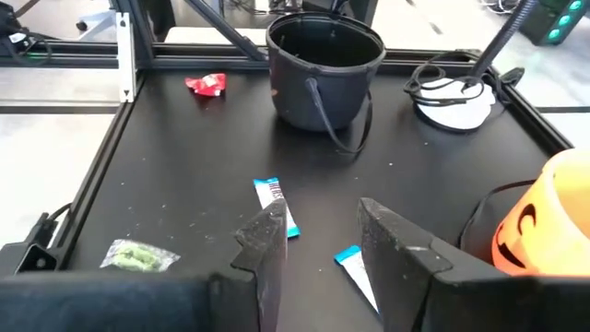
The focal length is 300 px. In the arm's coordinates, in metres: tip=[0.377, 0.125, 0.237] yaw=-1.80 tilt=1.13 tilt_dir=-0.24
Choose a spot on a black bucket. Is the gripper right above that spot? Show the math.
Black bucket: pixel (324, 69)
Going straight down, the gripper lands: below the image
Gap right in the image ≈ 0.028 m
Gap up in the image ≈ 0.283 m
Image right, in the arm's axes = (cos(yaw), sin(yaw)) = (cos(-1.80), sin(-1.80)) = (-0.227, -0.974)
Image up, in the arm's axes = (-sin(yaw), cos(yaw)) = (0.974, -0.227)
Move = gap right * image right + gap up * image up = 0.028 * (-0.227, -0.974) + 0.283 * (0.974, -0.227) = (0.269, -0.092) m
Target = tip + move = (0.377, 0.125) + (0.269, -0.092) = (0.646, 0.033) m
Distance to move = sqrt(0.269^2 + (-0.092)^2) = 0.284 m
Lined up (within 0.02 m)? 0.284 >= 0.02, so no
